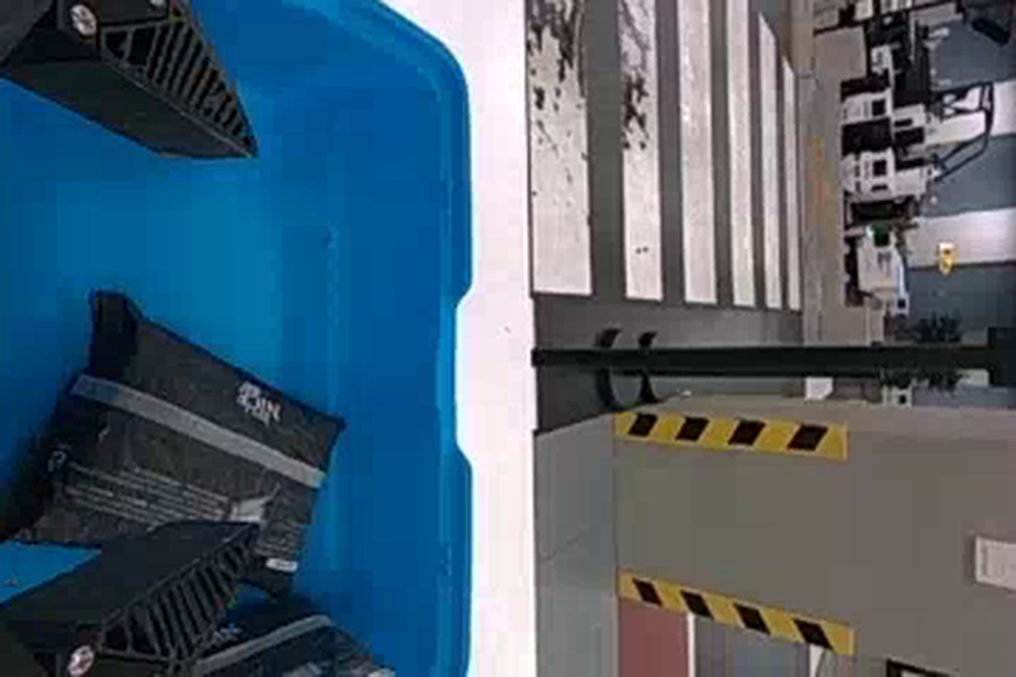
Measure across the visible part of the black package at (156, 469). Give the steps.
Real span ≈ 12.0 cm
Edges: (52, 417), (299, 542)
Apparent span = √((299 − 52)² + (542 − 417)²) = 277 px
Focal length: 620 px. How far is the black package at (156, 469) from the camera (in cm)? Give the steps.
Depth = focal length × real span / apparent span = 620 × 12.0 / 277 = 26.9 cm
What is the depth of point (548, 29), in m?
2.020
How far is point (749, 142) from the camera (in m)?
4.159
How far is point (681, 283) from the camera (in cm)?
301.7
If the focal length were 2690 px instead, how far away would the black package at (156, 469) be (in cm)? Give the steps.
Depth = focal length × real span / apparent span = 2690 × 12.0 / 277 = 116.5 cm
